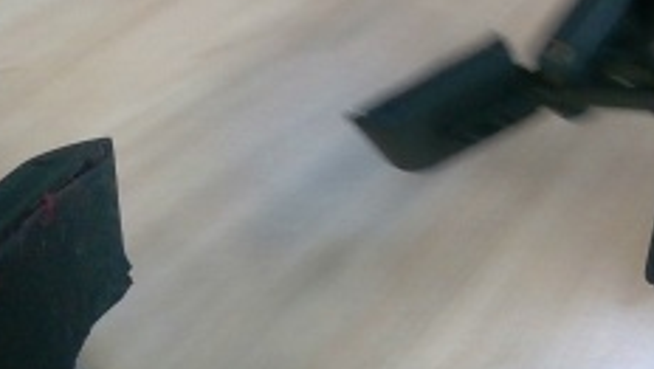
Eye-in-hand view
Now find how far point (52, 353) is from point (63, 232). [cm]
Looks like 1.5 cm.

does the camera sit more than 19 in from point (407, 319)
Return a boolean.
false

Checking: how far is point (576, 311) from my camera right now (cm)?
Around 25.9 cm.

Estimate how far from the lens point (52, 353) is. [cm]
Approximately 7.8 cm.

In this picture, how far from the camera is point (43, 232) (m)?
I'd estimate 0.076 m.

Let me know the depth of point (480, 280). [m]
That's 0.263 m.

